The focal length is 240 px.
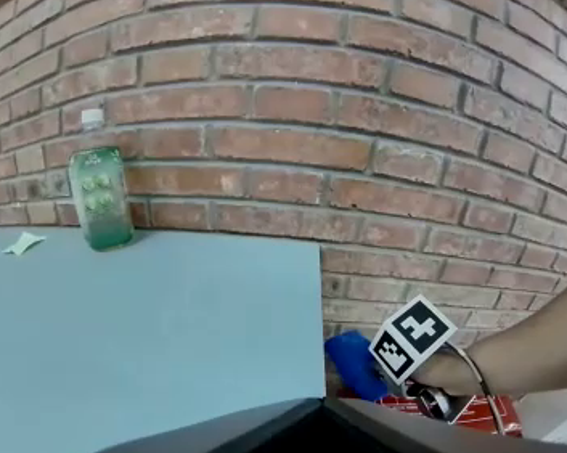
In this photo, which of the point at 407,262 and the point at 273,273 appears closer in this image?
the point at 273,273

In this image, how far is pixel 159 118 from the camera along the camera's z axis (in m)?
0.368

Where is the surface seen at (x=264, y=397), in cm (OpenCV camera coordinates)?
(-1.7, 11.9, 14.5)

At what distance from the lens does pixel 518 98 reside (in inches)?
11.11

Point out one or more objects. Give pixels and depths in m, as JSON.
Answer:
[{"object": "cloth", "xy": [352, 365], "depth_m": 0.356}, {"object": "box", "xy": [509, 416], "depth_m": 0.260}]

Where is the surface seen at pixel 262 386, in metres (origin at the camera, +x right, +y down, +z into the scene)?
(-0.019, 0.115, 0.154)

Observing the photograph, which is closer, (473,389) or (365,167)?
(473,389)

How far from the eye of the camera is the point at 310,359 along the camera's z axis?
0.585 ft

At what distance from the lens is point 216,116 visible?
1.181 feet

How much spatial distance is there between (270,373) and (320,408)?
3.68 inches

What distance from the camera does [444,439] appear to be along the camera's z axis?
47mm

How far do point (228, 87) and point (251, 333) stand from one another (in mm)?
331

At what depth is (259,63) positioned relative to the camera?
33.0 centimetres

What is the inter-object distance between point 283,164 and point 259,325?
0.244 meters

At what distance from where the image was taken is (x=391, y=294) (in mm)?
427

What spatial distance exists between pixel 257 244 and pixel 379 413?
324mm

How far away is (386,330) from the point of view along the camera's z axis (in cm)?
24.7

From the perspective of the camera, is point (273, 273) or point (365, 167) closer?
point (273, 273)
